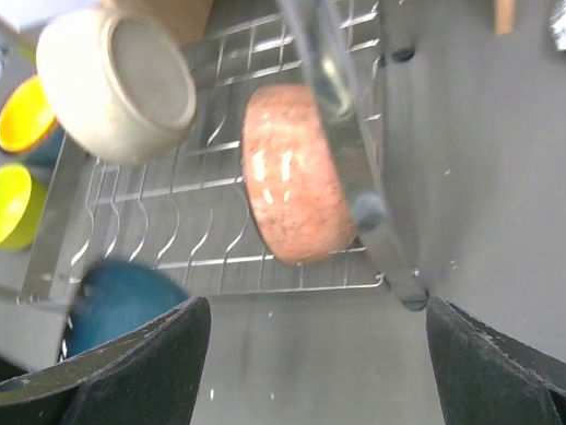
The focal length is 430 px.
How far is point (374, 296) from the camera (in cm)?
36.7
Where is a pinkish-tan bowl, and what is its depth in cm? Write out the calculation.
Pixel: (299, 208)
Endpoints: (260, 89), (316, 259)
Span in the image = √((316 - 260)² + (259 - 89)²) = 179 px
True span ≈ 11.4 cm
Depth = focal length · true span / span in the image = 430 · 11.4 / 179 = 27.4 cm
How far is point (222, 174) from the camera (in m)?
0.47
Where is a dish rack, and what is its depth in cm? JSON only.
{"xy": [173, 213], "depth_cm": 48.0}
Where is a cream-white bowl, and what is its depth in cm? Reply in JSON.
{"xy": [117, 84], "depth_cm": 34.7}
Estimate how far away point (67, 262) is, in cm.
49.9
